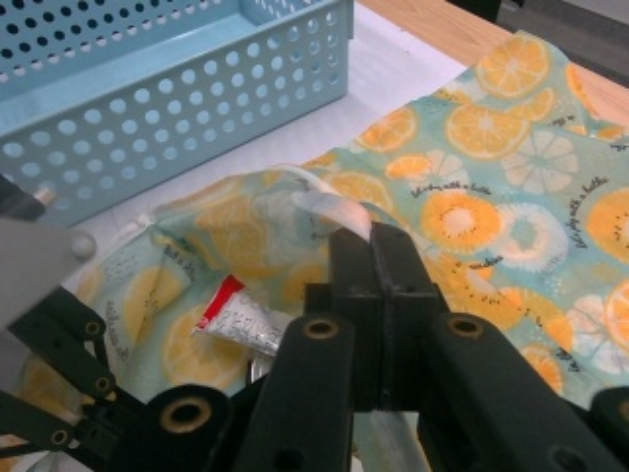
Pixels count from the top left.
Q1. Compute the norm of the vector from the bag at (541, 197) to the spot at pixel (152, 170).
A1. 253 millimeters.

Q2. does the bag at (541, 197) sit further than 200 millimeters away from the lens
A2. Yes.

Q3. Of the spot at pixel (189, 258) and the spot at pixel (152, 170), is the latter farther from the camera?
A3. Yes.

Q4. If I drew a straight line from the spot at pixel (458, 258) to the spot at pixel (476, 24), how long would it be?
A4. 307 millimeters.

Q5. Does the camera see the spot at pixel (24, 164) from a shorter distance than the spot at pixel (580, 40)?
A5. Yes.

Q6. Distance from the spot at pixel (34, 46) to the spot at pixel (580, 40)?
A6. 1668 millimeters.

